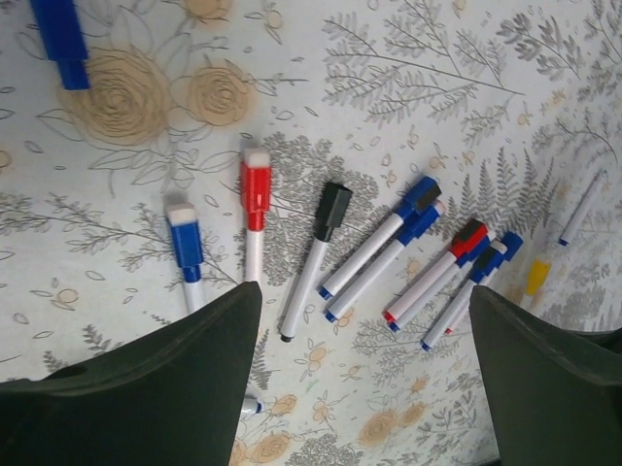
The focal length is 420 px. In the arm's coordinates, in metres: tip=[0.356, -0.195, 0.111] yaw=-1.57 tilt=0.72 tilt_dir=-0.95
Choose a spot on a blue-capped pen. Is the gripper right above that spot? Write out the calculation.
Blue-capped pen: pixel (181, 213)
Where the gripper would land: (266, 208)
Gap right in the picture ≈ -0.040 m
Gap up in the picture ≈ 0.006 m
Picture right, in the arm's axes = (cos(yaw), sin(yaw)) = (cos(-1.57), sin(-1.57)) = (0.001, -1.000)
Picture up, in the arm's axes = (-sin(yaw), cos(yaw)) = (1.000, 0.001)
Move = gap right × picture right + gap up × picture up = -0.040 × (0.001, -1.000) + 0.006 × (1.000, 0.001) = (0.006, 0.040) m
Target = tip + move = (0.356, -0.195) + (0.006, 0.040) = (0.362, -0.155) m
Length of the move = √(0.006² + 0.040²) = 0.040 m
Lined up (within 0.02 m)? 0.040 ≥ 0.02, so no
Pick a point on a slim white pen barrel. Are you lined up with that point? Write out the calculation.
Slim white pen barrel: pixel (332, 285)
Where the gripper would land: (266, 208)
Gap right in the picture ≈ 0.039 m
Gap up in the picture ≈ -0.065 m
Picture right, in the arm's axes = (cos(yaw), sin(yaw)) = (cos(-1.57), sin(-1.57)) = (0.001, -1.000)
Picture up, in the arm's axes = (-sin(yaw), cos(yaw)) = (1.000, 0.001)
Move = gap right × picture right + gap up × picture up = 0.039 × (0.001, -1.000) + (-0.065) × (1.000, 0.001) = (-0.065, -0.039) m
Target = tip + move = (0.356, -0.195) + (-0.065, -0.039) = (0.291, -0.234) m
Length of the move = √((-0.065)² + (-0.039)²) = 0.076 m
Lined up (within 0.02 m)? 0.076 ≥ 0.02, so no
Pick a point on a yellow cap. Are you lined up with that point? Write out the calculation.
Yellow cap: pixel (538, 272)
Where the gripper would land: (266, 208)
Gap right in the picture ≈ 0.279 m
Gap up in the picture ≈ -0.141 m
Picture right, in the arm's axes = (cos(yaw), sin(yaw)) = (cos(-1.57), sin(-1.57)) = (0.001, -1.000)
Picture up, in the arm's axes = (-sin(yaw), cos(yaw)) = (1.000, 0.001)
Move = gap right × picture right + gap up × picture up = 0.279 × (0.001, -1.000) + (-0.141) × (1.000, 0.001) = (-0.141, -0.279) m
Target = tip + move = (0.356, -0.195) + (-0.141, -0.279) = (0.215, -0.474) m
Length of the move = √((-0.141)² + (-0.279)²) = 0.313 m
Lined up (within 0.02 m)? 0.313 ≥ 0.02, so no
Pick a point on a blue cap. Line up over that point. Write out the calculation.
Blue cap: pixel (424, 193)
Where the gripper would land: (266, 208)
Gap right in the picture ≈ 0.106 m
Gap up in the picture ≈ -0.015 m (as if seen from straight overhead; perspective puts the point's pixel above the landing spot)
Picture right, in the arm's axes = (cos(yaw), sin(yaw)) = (cos(-1.57), sin(-1.57)) = (0.001, -1.000)
Picture up, in the arm's axes = (-sin(yaw), cos(yaw)) = (1.000, 0.001)
Move = gap right × picture right + gap up × picture up = 0.106 × (0.001, -1.000) + (-0.015) × (1.000, 0.001) = (-0.015, -0.106) m
Target = tip + move = (0.356, -0.195) + (-0.015, -0.106) = (0.341, -0.301) m
Length of the move = √((-0.015)² + (-0.106)²) = 0.107 m
Lined up already (within 0.02 m)? 0.107 ≥ 0.02, so no
